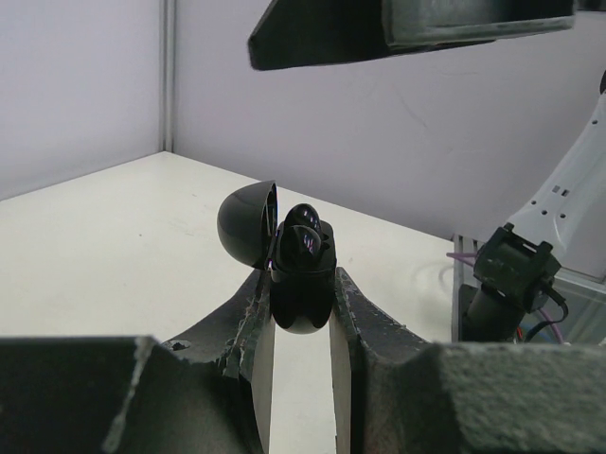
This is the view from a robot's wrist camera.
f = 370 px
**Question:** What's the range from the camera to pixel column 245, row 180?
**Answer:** around 83 centimeters

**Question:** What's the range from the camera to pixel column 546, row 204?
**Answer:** around 42 centimeters

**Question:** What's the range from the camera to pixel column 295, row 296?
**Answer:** around 11 centimeters

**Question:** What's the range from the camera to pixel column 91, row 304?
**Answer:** around 42 centimeters

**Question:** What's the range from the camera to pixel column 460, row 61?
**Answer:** around 66 centimeters

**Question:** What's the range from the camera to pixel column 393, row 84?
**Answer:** around 71 centimeters

